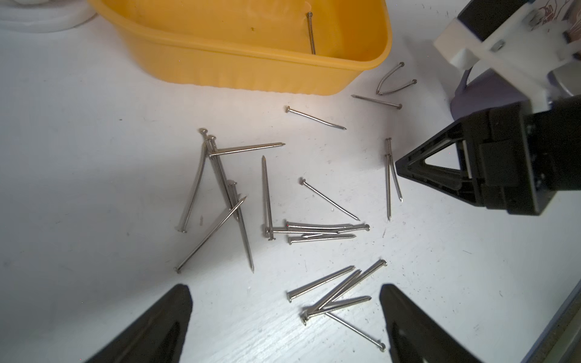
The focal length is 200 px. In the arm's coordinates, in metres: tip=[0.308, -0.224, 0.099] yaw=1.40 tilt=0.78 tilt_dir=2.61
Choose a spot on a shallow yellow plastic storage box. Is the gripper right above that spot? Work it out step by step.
Shallow yellow plastic storage box: pixel (245, 31)
Where the gripper would land: (254, 266)
Offset right in the image: about -0.019 m
Offset up in the image: about 0.223 m
Image right, in the arm's axes = (cos(yaw), sin(yaw)) = (cos(1.40), sin(1.40)) = (0.170, 0.985)
Image up, in the arm's axes = (-sin(yaw), cos(yaw)) = (-0.985, 0.170)
Move = offset right * image right + offset up * image up = -0.019 * (0.170, 0.985) + 0.223 * (-0.985, 0.170) = (-0.223, 0.019) m
Target = tip + move = (0.308, -0.224) + (-0.223, 0.019) = (0.085, -0.205) m
Length of the move = sqrt((-0.223)^2 + 0.019^2) = 0.224 m
Lined up (within 0.02 m)? 0.224 >= 0.02, so no
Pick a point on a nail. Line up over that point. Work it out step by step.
Nail: pixel (287, 110)
Where the gripper would land: (254, 266)
Offset right in the image: about 0.029 m
Offset up in the image: about 0.144 m
Image right, in the arm's axes = (cos(yaw), sin(yaw)) = (cos(1.40), sin(1.40)) = (0.170, 0.985)
Image up, in the arm's axes = (-sin(yaw), cos(yaw)) = (-0.985, 0.170)
Move = offset right * image right + offset up * image up = 0.029 * (0.170, 0.985) + 0.144 * (-0.985, 0.170) = (-0.137, 0.053) m
Target = tip + move = (0.308, -0.224) + (-0.137, 0.053) = (0.171, -0.171) m
Length of the move = sqrt((-0.137)^2 + 0.053^2) = 0.147 m
Already lined up (within 0.02 m)? 0.147 >= 0.02, so no
